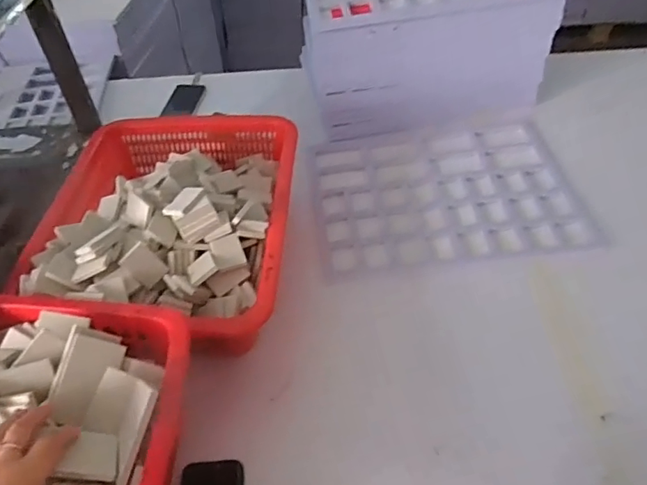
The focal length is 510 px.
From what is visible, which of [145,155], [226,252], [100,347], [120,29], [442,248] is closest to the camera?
[100,347]

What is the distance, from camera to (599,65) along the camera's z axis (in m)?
1.632

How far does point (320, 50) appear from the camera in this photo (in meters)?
0.958

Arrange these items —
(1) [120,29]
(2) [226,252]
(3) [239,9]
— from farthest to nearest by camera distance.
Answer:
(3) [239,9] → (1) [120,29] → (2) [226,252]

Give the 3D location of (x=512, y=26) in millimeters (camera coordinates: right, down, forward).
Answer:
(328, -377, 949)

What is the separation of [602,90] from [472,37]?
914 mm

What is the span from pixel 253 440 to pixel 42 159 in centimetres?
68.6

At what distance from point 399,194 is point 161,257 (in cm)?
44.5

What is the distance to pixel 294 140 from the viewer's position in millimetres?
844

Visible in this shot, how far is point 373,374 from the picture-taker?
2.253 ft

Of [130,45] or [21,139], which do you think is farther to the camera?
[130,45]

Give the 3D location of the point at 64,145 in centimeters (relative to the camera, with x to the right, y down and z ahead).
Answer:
(-50.6, -18.9, 96.7)

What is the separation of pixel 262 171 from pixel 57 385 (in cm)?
48.0

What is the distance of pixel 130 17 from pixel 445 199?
1.024 m

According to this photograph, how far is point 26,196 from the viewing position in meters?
0.891

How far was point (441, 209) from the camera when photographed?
89.1 cm

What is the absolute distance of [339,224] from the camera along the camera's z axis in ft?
2.959

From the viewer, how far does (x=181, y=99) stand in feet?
3.871

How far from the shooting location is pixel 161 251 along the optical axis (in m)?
0.670

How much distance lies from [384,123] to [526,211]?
32.5 centimetres

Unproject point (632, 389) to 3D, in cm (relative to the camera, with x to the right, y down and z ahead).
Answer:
(73.3, 35.4, 127.0)

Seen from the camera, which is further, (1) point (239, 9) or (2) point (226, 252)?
(1) point (239, 9)

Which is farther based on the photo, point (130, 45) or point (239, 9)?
point (239, 9)
